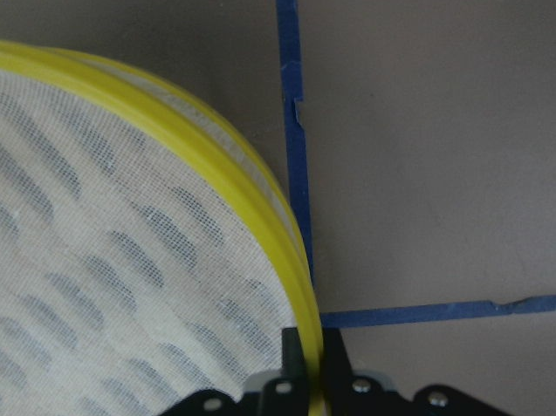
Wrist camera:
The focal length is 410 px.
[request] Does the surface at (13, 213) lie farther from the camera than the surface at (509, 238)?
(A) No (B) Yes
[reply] (A) No
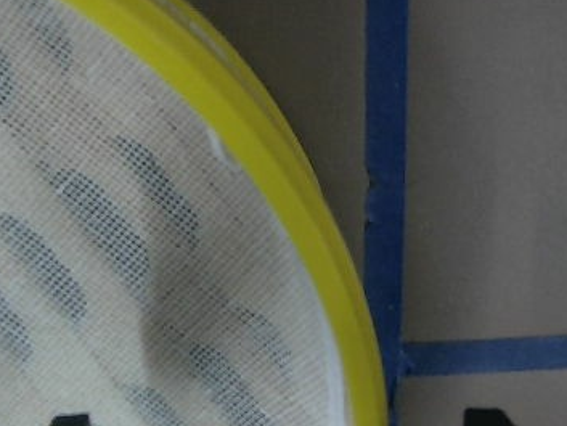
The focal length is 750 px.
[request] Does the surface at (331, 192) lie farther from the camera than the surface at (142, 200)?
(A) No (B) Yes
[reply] (B) Yes
